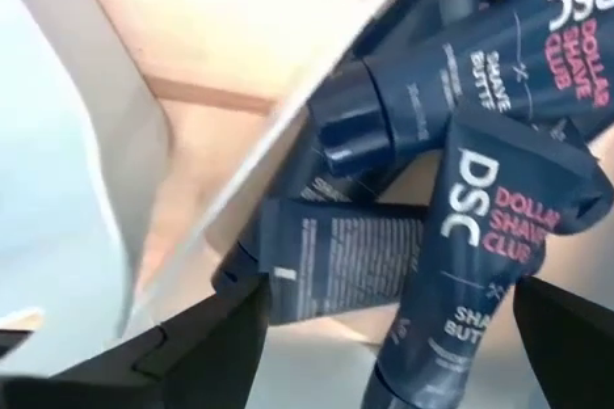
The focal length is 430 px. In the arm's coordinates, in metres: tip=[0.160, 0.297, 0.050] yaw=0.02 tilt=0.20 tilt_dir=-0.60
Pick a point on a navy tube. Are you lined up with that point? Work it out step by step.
Navy tube: pixel (529, 59)
Going straight down, the gripper lands at: (371, 234)
Gap right in the picture ≈ 0.039 m
Gap up in the picture ≈ 0.053 m
Picture right, in the arm's axes = (cos(yaw), sin(yaw)) = (cos(0.02), sin(0.02)) = (1.000, 0.020)
Picture up, in the arm's axes = (-sin(yaw), cos(yaw)) = (-0.020, 1.000)
Move = gap right × picture right + gap up × picture up = 0.039 × (1.000, 0.020) + 0.053 × (-0.020, 1.000) = (0.038, 0.054) m
New position = tip + move = (0.160, 0.297) + (0.038, 0.054) = (0.198, 0.351) m
Length of the move = √(0.038² + 0.054²) = 0.066 m
Lined up (within 0.02 m)? 0.066 ≥ 0.02, so no
